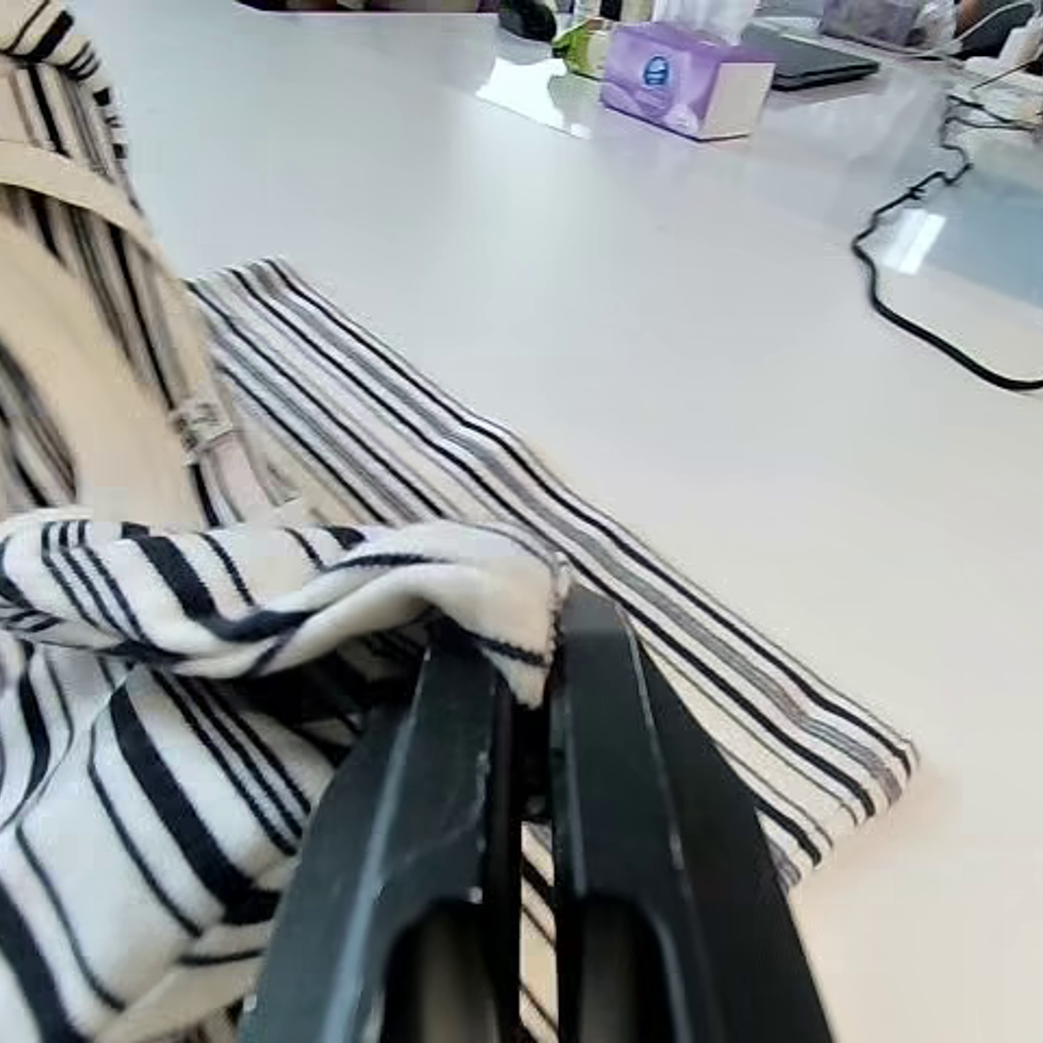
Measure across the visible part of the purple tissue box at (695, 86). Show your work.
True span ≈ 15.1 cm
Edges: (607, 59), (760, 106)
Span in the image = √((760 − 607)² + (106 − 59)²) = 160 px
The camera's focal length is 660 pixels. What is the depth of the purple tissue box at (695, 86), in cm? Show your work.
Distance = focal length × true span / span in the image = 660 × 15.1 / 160 = 62.3 cm
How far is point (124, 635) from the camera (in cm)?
7.9
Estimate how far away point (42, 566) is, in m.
0.09
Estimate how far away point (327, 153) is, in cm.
45.6
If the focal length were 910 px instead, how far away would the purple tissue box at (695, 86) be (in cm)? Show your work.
Distance = focal length × true span / span in the image = 910 × 15.1 / 160 = 85.9 cm
